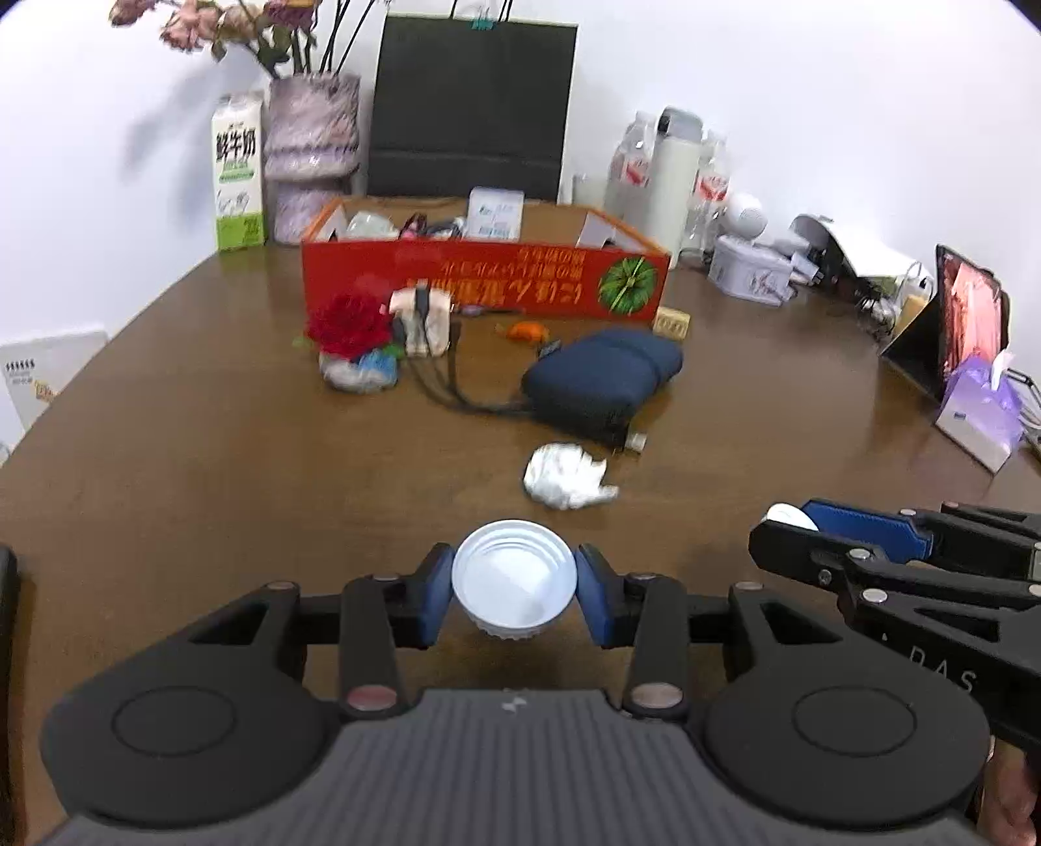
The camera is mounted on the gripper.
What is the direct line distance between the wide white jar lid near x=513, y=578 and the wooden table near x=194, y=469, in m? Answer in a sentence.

The Euclidean distance from the wide white jar lid near x=513, y=578 to the wooden table near x=194, y=469 measures 0.205 meters.

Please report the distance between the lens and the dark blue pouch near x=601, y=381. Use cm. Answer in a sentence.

The camera is separated from the dark blue pouch near x=601, y=381 by 27.7 centimeters.

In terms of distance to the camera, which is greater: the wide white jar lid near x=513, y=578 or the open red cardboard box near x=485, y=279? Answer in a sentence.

For the wide white jar lid near x=513, y=578 versus the open red cardboard box near x=485, y=279, the deeper object is the open red cardboard box.

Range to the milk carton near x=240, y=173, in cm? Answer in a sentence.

The distance between the lens and the milk carton near x=240, y=173 is 51.8 centimeters.

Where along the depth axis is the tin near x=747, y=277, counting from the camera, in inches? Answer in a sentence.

The tin near x=747, y=277 appears at a camera distance of 22.8 inches.

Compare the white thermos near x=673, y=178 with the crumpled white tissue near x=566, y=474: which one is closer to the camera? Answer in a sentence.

Of the two, the white thermos near x=673, y=178 and the crumpled white tissue near x=566, y=474, the one nearest the camera is the crumpled white tissue.

